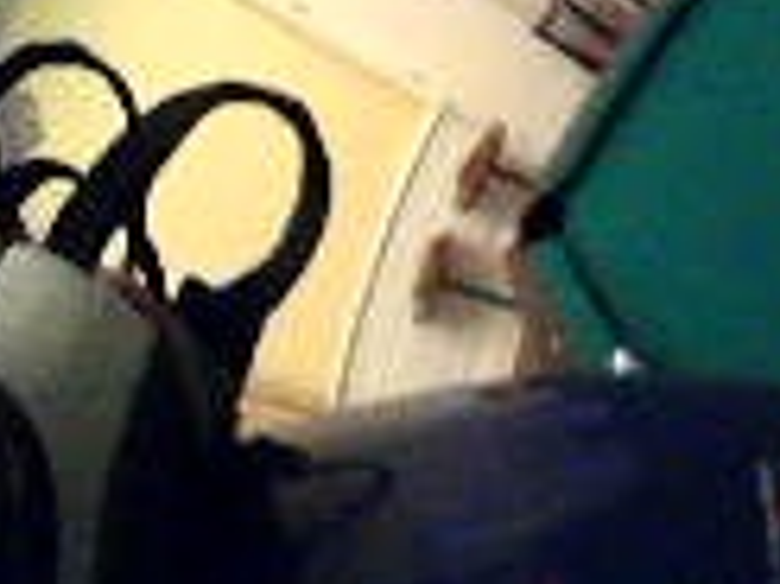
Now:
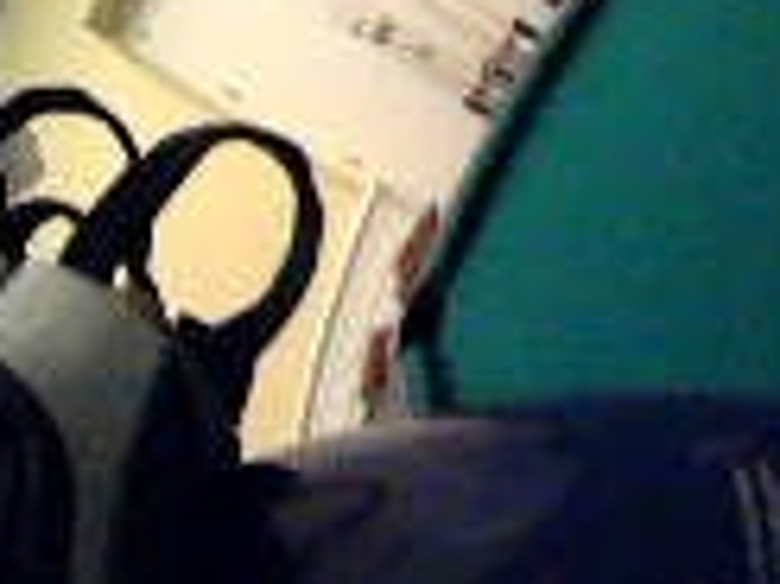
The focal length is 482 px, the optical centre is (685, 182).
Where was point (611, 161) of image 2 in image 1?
[743, 108]
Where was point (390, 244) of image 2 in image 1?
[453, 155]
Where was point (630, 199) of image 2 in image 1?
[764, 137]
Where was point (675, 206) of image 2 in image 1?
out of view
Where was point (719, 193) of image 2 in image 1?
out of view
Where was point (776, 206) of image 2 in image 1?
out of view
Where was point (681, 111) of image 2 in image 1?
out of view
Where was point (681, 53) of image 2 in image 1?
out of view
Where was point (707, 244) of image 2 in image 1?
out of view
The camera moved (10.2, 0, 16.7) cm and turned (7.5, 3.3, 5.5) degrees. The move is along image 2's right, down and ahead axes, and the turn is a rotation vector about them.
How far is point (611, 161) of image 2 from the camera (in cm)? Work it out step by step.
In image 1: (743, 108)
Lens distortion: small
Corrected for the turn = (743, 108) rotated by (-7.5, -3.3, -5.5) degrees = (710, 168)
Disparity in x = 710 - 611 = 99 px
Pixels from centre = 710 - 685 = 25 px
Depth = (focal length * move right - pixels from centre * move ahead) / disparity = (482 * 10.2 - 25 * 16.7) / 99 = (4916.4 - 417.5) / 99 = 4498.9 / 99 = 45.4 cm
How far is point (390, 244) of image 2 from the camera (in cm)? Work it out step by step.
In image 1: (453, 155)
Lens distortion: too large to triangulate
Depth by eye ~ 213.6 cm
